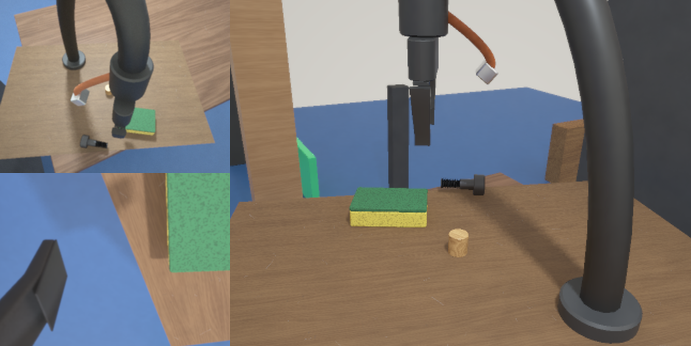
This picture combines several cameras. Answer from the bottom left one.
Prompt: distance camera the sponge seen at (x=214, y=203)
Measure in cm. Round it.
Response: 20 centimeters or so.

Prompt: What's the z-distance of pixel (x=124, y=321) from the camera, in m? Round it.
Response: 1.96 meters or so.

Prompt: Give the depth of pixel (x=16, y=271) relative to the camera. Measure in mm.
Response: About 1705 millimeters from the camera.

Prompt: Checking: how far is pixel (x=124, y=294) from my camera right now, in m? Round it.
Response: Somewhere near 1.76 meters.

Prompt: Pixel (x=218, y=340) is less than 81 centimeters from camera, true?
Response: Yes

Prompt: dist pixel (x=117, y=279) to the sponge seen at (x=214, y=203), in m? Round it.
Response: About 1.48 meters apart.

